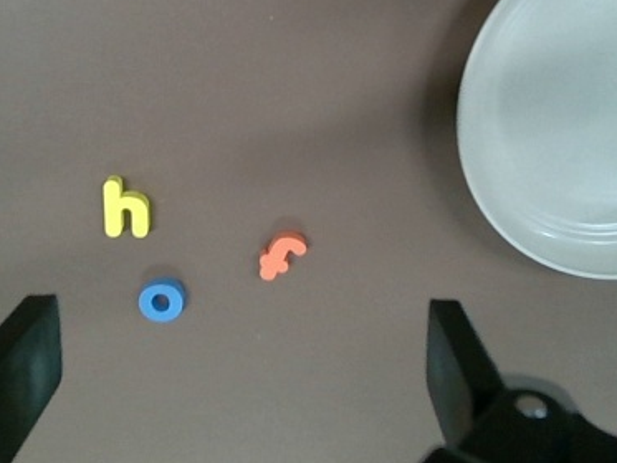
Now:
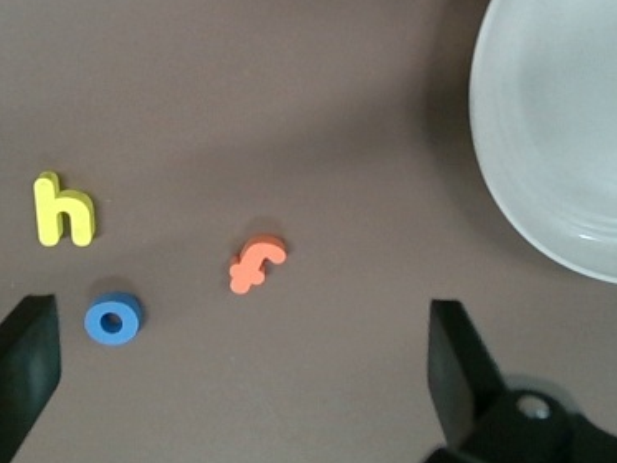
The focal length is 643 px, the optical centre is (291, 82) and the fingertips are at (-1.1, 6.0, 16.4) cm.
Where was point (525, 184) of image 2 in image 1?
[503, 192]
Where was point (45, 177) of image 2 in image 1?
[112, 180]
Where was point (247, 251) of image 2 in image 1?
[274, 245]
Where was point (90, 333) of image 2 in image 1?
[142, 311]
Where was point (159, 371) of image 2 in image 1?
[198, 346]
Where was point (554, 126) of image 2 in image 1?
[527, 144]
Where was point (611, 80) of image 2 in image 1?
[574, 107]
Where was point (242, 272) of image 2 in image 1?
[270, 261]
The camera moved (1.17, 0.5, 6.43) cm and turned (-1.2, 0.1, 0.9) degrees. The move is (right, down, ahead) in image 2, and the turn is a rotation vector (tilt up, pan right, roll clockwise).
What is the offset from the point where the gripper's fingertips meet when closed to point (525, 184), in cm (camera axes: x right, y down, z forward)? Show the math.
Same point in image 1: (503, 192)
Lens distortion: small
Without the rotation = (503, 192) rotated by (1.2, -0.1, -0.9) degrees = (503, 175)
Parallax in x = 503 − 525 = -22 px
Pixels from centre = 503 − 291 = 212 px
Depth = (focal length × move right − pixels from centre × move ahead) / parallax = (643 × 1.17 − 212 × 6.43) / (-22) = (752.31 − 1363.16) / (-22) = -610.85 / (-22) = 27.8 cm
Right of the camera = (x − centre x) × depth / focal length = (525 − 291) × 27.8 / 643 = 10.1 cm
Down from the camera = (y − centre y) × depth / focal length = (184 − 82) × 27.8 / 643 = 4.4 cm
From the fingertips = (right, down, depth) − fingertips = (10.1, 4.4, 27.8) − (-1.1, 6.0, 16.4) = (11.2, -1.6, 11.4) cm
Would the fingertips close on that exact spot? no
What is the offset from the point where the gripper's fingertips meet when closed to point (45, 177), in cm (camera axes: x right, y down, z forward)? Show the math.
Same point in image 1: (112, 180)
Lens distortion: small
Without the rotation = (112, 180) rotated by (1.2, -0.1, -0.9) degrees = (113, 169)
Parallax in x = 113 − 45 = 68 px
Pixels from centre = 113 − 291 = -178 px
Depth = (focal length × move right − pixels from centre × move ahead) / parallax = (643 × 1.17 − (-178) × 6.43) / 68 = (752.31 − (-1144.54)) / 68 = 1896.85 / 68 = 27.9 cm
Right of the camera = (x − centre x) × depth / focal length = (45 − 291) × 27.9 / 643 = -10.7 cm
Down from the camera = (y − centre y) × depth / focal length = (177 − 82) × 27.9 / 643 = 4.1 cm
From the fingertips = (right, down, depth) − fingertips = (-10.7, 4.1, 27.9) − (-1.1, 6.0, 16.4) = (-9.6, -1.9, 11.5) cm
Would the fingertips close on that exact spot? no
